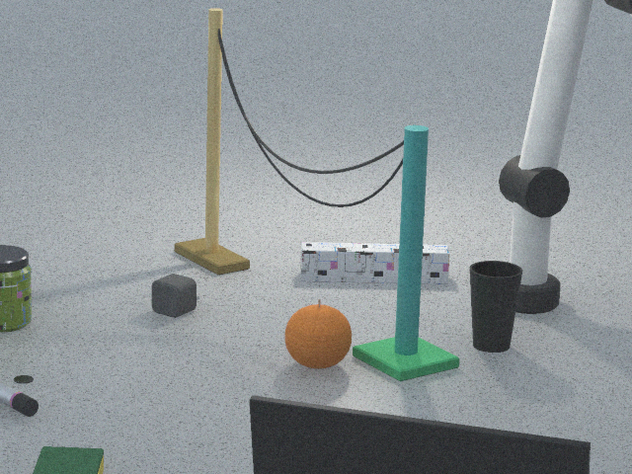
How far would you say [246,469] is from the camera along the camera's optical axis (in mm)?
2263

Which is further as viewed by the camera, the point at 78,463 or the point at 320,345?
the point at 320,345

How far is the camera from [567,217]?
3173 mm

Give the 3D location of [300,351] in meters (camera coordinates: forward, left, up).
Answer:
(2.518, 0.018, -0.137)

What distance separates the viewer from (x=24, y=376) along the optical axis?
2.491 m

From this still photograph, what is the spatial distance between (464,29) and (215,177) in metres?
1.657

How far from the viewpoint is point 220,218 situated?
3.115 meters

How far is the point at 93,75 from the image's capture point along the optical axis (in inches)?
155.12

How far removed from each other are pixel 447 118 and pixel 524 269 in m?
0.990

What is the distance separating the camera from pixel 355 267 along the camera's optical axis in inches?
112.24

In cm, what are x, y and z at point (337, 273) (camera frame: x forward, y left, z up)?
(285.3, -2.9, -4.9)

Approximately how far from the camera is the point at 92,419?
2.381 m

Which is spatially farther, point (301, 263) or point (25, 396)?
point (301, 263)

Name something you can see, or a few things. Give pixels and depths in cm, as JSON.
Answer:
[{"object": "cup", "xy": [494, 303], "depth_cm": 259.4}, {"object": "plug", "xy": [174, 295], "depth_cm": 269.2}]

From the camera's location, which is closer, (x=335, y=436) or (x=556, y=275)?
(x=335, y=436)

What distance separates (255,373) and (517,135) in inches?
47.96

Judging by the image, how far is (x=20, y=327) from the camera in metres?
2.639

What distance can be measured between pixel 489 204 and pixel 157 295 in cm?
71.0
